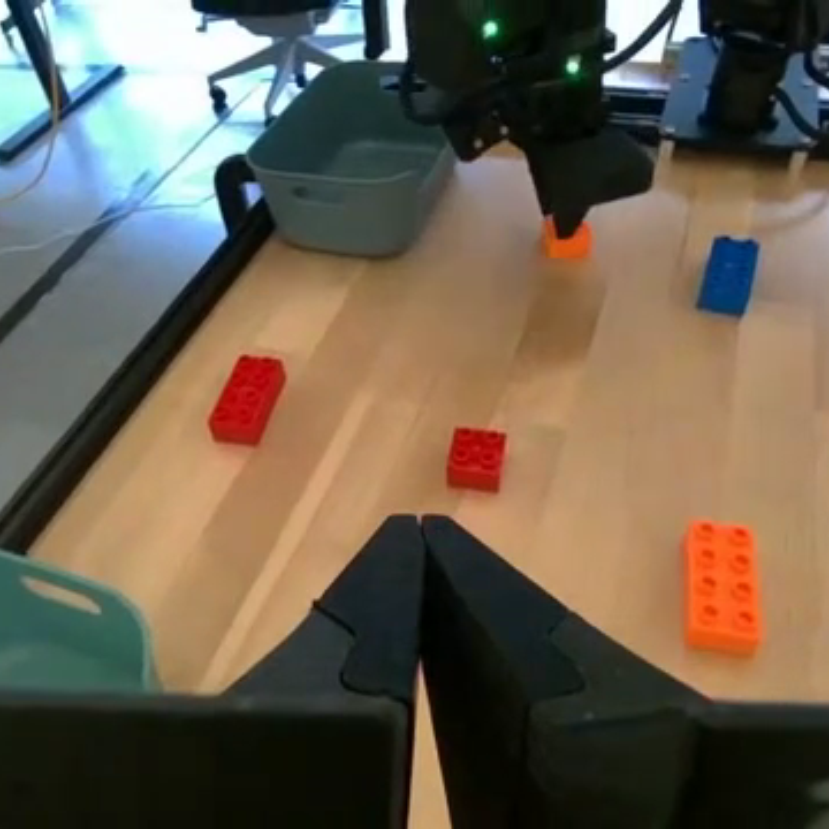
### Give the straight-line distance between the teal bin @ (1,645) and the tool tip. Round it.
0.37 m

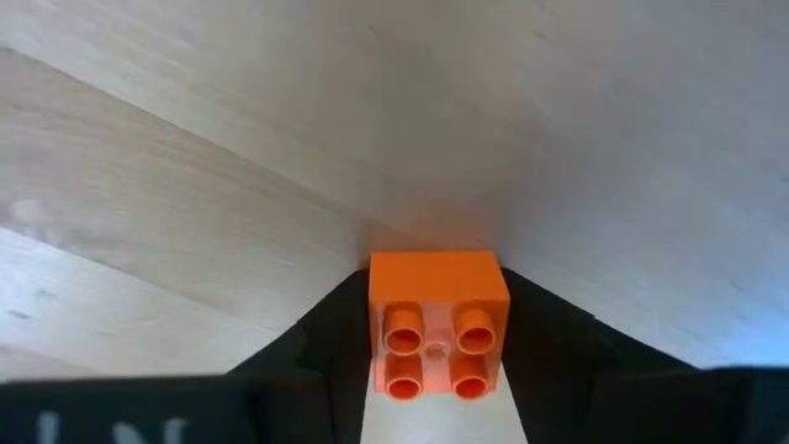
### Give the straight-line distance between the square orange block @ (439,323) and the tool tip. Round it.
0.02 m

